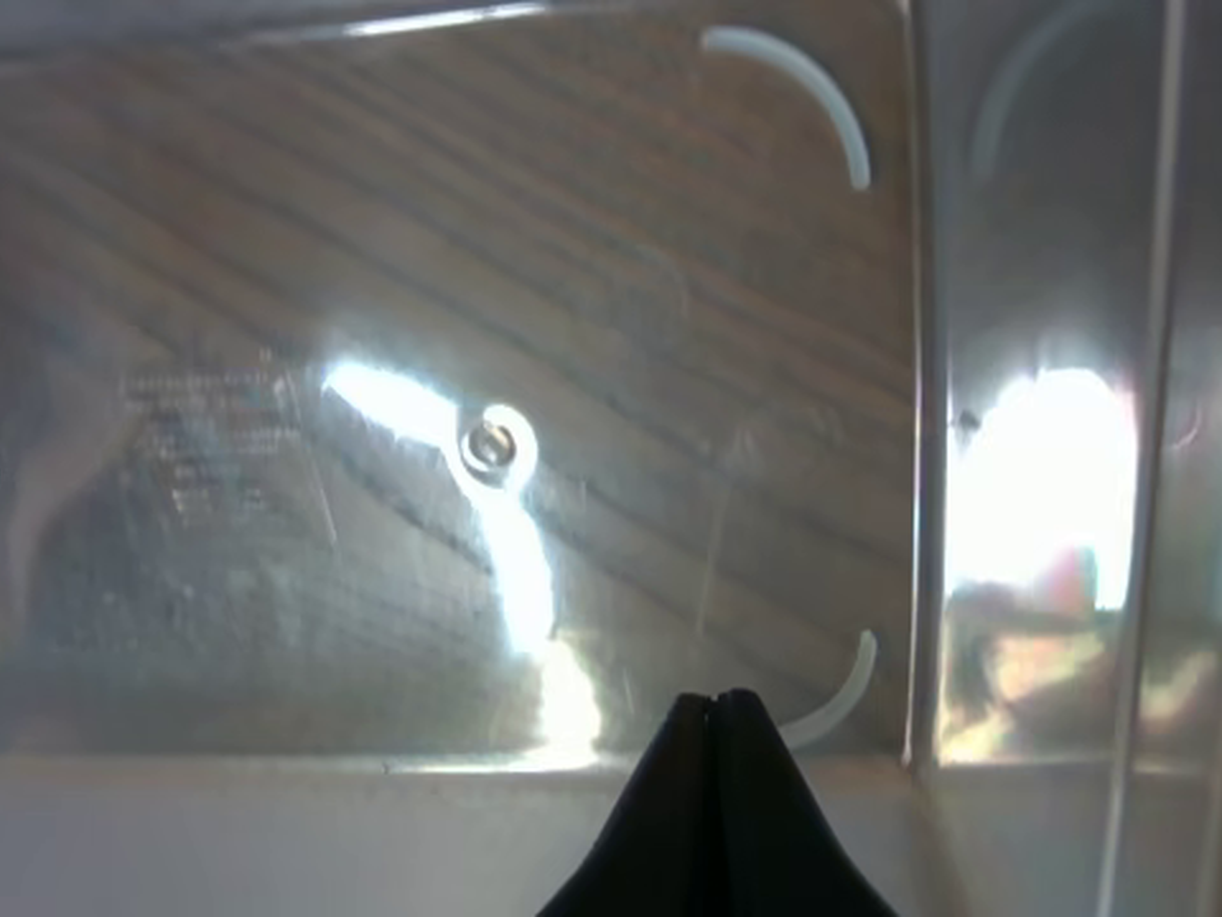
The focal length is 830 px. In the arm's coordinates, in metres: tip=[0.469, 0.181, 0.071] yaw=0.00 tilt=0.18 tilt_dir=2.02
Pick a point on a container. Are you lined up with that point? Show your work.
Container: at (535, 365)
Going straight down, the gripper lands at: (731, 522)
Offset right in the picture ≈ -0.039 m
Offset up in the picture ≈ 0.033 m
Picture right, in the arm's axes = (cos(yaw), sin(yaw)) = (cos(0.00), sin(0.00)) = (1.000, 0.000)
Picture up, in the arm's axes = (-sin(yaw), cos(yaw)) = (0.000, 1.000)
Move = offset right × picture right + offset up × picture up = -0.039 × (1.000, 0.000) + 0.033 × (0.000, 1.000) = (-0.039, 0.033) m
Goal = tip + move = (0.469, 0.181) + (-0.039, 0.033) = (0.430, 0.214) m
Distance to move = √((-0.039)² + 0.033²) = 0.051 m
Lined up (within 0.02 m)? 0.051 ≥ 0.02, so no
